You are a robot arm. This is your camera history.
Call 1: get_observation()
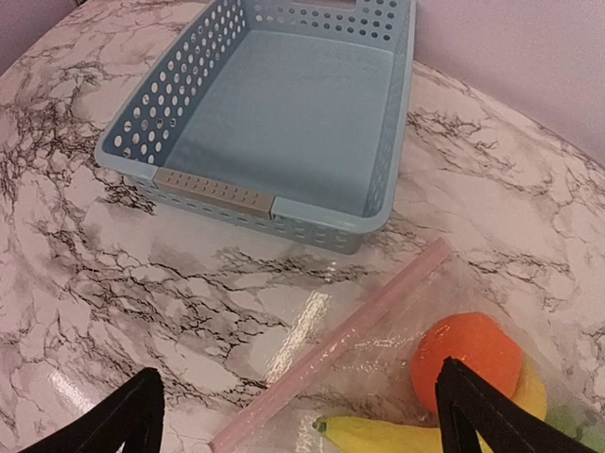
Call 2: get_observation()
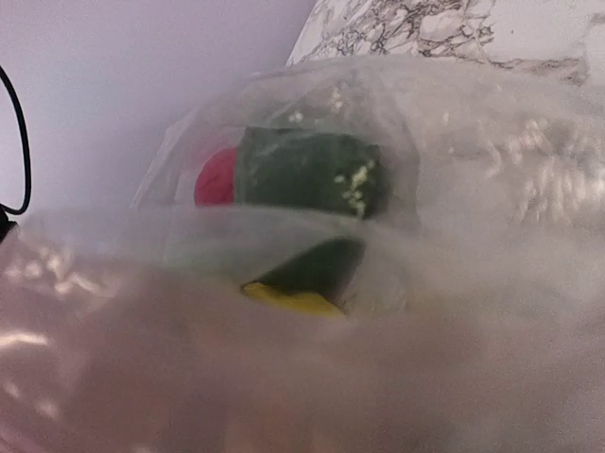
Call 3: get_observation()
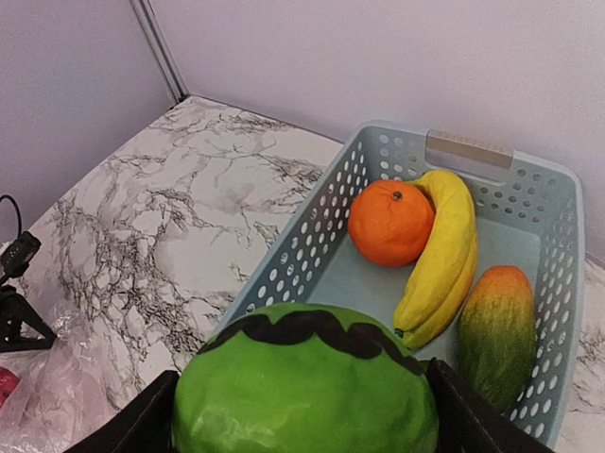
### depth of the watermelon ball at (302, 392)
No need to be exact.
approximately 6 centimetres

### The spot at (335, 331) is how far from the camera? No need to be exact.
approximately 8 centimetres

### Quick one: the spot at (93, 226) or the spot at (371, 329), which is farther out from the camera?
the spot at (93, 226)

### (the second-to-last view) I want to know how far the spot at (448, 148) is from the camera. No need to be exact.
approximately 12 centimetres

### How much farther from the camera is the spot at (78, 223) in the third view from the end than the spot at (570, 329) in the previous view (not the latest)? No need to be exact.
22 centimetres

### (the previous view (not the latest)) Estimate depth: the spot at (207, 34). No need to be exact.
approximately 50 centimetres

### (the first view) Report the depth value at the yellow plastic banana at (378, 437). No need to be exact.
approximately 15 centimetres

